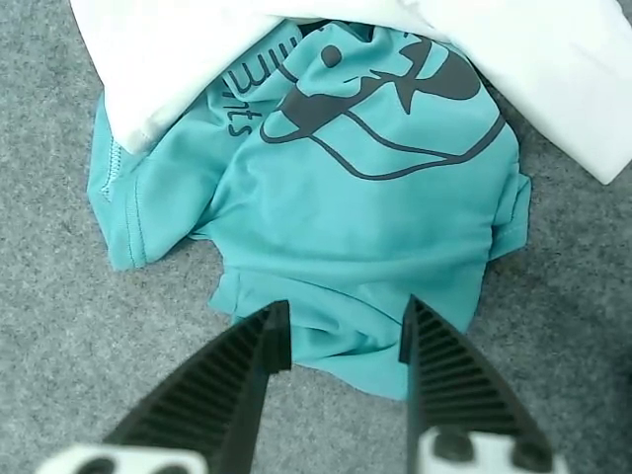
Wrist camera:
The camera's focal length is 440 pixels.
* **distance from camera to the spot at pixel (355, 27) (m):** 0.207
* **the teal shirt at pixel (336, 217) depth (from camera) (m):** 0.218
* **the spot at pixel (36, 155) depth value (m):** 0.267
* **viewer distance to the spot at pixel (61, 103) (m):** 0.269
